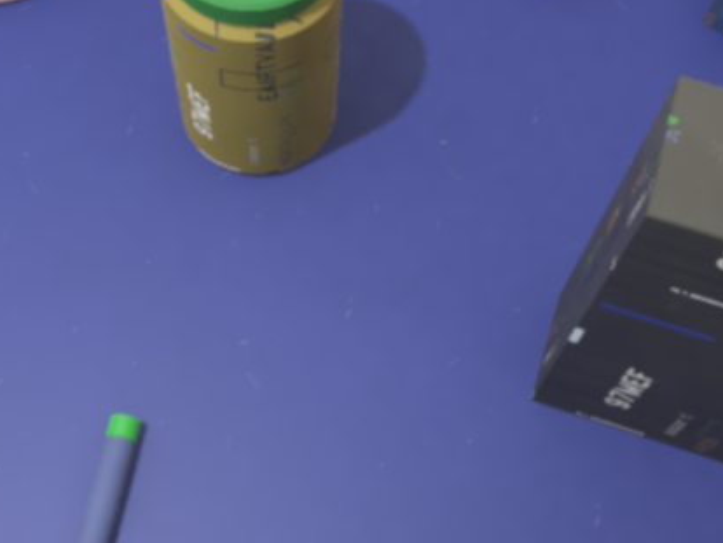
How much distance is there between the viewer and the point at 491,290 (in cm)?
59.1

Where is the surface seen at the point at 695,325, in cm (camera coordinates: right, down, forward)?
(13.2, 2.1, 43.6)

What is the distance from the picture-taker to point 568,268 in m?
0.60

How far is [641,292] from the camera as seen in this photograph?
426 millimetres

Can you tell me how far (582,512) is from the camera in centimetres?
54.6

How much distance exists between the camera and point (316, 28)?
0.51 meters

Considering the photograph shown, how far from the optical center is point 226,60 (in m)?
0.51

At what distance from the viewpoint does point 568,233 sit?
1.993ft

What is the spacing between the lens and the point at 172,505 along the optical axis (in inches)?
21.17

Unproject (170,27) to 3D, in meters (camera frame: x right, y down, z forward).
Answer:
(-0.089, -0.114, 0.521)

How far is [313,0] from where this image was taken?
1.620 feet

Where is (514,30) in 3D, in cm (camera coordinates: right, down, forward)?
(9.2, -14.4, 66.1)
